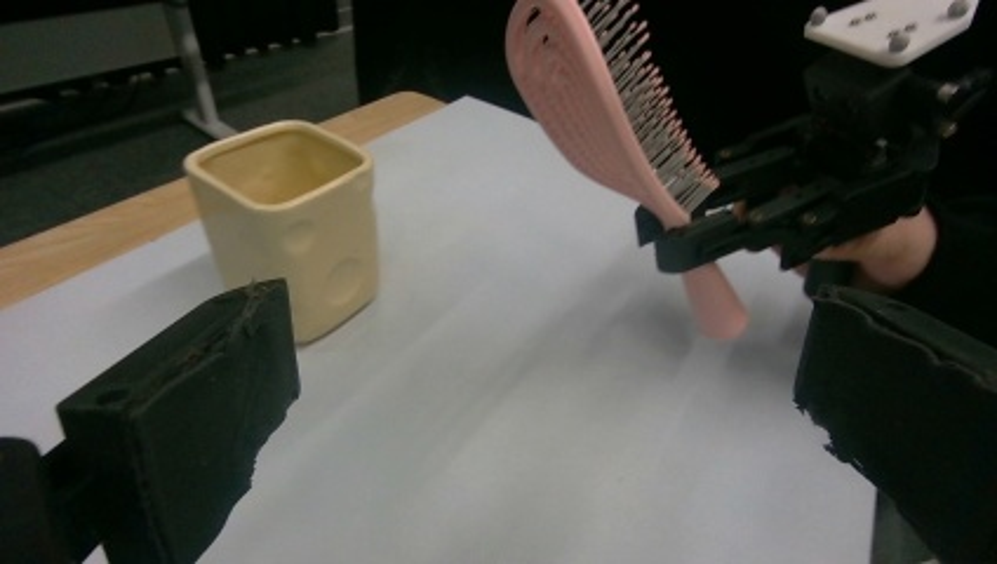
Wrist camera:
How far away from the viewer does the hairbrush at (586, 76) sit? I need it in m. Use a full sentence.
The hairbrush at (586, 76) sits 0.182 m from the camera.
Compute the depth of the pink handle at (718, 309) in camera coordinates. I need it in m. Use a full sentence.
The estimated depth of the pink handle at (718, 309) from the camera is 0.287 m.
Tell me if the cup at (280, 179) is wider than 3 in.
Yes.
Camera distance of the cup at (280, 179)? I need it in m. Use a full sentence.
The distance from the camera to the cup at (280, 179) is 0.337 m.
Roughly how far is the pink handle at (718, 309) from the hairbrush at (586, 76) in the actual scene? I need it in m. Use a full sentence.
distance from the pink handle at (718, 309) to the hairbrush at (586, 76) is roughly 0.165 m
